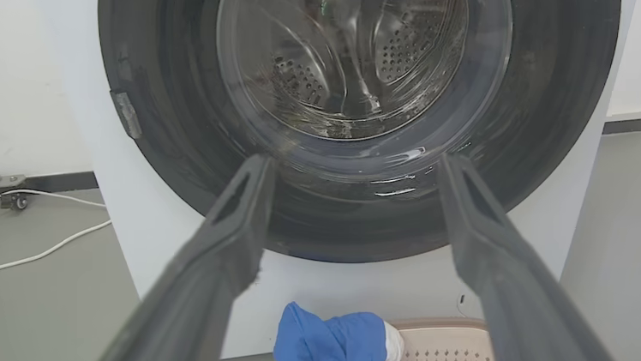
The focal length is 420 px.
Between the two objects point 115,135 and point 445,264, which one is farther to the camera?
point 445,264

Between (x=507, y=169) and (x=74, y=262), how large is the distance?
884 millimetres

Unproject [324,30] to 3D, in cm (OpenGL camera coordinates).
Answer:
(0.3, 16.3, -44.7)

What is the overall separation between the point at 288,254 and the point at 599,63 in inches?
15.73

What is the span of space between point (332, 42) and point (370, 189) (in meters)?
0.17

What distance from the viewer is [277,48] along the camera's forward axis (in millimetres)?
452

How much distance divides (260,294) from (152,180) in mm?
214

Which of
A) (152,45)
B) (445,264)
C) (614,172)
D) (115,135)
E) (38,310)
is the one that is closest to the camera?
(152,45)

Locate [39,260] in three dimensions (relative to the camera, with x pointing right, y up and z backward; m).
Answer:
(-0.592, -0.167, -0.952)

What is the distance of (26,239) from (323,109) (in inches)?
34.18

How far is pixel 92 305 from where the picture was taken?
2.722 ft

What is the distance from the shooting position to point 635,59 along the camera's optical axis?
3.525ft

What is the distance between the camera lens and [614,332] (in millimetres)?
663

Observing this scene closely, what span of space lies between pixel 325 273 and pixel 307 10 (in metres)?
0.34

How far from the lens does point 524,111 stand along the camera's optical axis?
431 mm

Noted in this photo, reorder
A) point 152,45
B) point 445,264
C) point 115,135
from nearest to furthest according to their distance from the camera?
point 152,45
point 115,135
point 445,264

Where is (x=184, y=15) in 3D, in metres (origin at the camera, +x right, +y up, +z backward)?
(-0.124, 0.150, -0.381)

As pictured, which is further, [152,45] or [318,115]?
[318,115]

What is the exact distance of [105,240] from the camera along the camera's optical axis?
0.98m

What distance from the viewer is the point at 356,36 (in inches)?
17.79

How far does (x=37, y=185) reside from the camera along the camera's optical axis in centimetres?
115.3

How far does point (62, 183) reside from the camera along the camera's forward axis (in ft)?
3.80

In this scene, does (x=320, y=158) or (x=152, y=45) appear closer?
(x=152, y=45)
